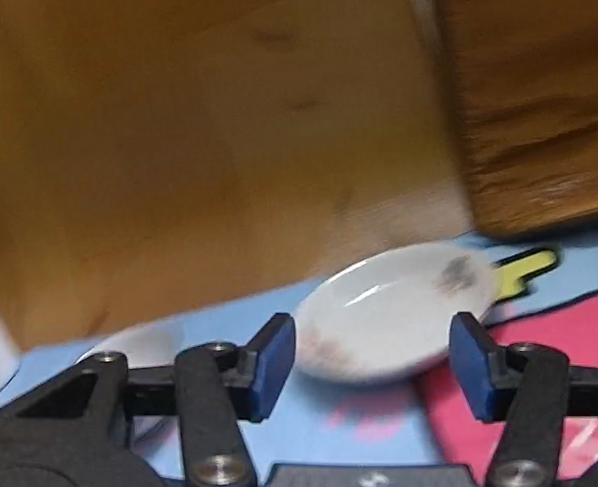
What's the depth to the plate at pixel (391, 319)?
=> Close to 28.7 cm.
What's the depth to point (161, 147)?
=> Close to 40.5 cm.
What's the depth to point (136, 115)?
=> Close to 39.3 cm.
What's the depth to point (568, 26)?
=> Close to 29.8 cm.
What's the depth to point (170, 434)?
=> Close to 26.7 cm.
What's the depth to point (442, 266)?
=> Close to 29.4 cm.
